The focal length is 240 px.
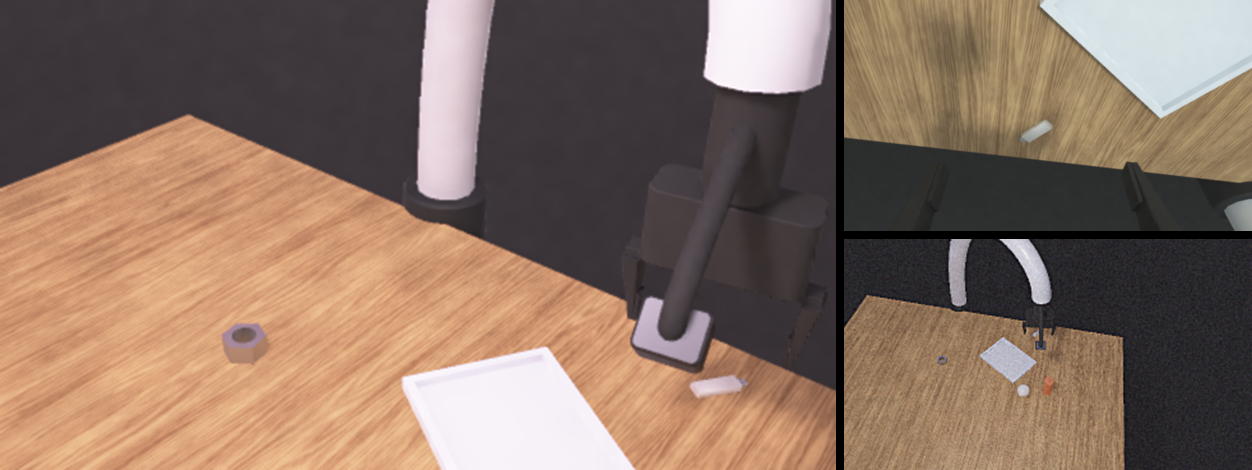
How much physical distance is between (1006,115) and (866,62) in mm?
143

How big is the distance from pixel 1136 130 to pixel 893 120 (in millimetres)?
285

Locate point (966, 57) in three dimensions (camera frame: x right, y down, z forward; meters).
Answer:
(-0.076, -0.053, 0.219)

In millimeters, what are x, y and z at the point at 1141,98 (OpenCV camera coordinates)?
(92, -17, 244)

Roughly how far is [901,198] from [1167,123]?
2326 mm

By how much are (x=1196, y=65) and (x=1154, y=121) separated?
0.253 ft

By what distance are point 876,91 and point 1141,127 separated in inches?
11.57

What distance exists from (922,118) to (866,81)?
2.57 inches

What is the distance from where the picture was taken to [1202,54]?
0.719 feet

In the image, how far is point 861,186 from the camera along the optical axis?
1.867m

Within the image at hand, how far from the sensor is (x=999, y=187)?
1.888 meters

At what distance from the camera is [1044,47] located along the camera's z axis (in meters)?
0.214

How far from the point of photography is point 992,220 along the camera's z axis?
2331 millimetres

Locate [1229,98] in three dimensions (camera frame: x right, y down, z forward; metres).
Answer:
(0.187, -0.018, 0.260)

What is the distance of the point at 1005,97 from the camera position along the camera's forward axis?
0.830 feet

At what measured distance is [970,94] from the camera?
24.9 centimetres

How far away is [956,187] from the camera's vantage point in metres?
1.890

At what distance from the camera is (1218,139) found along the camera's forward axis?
306 mm
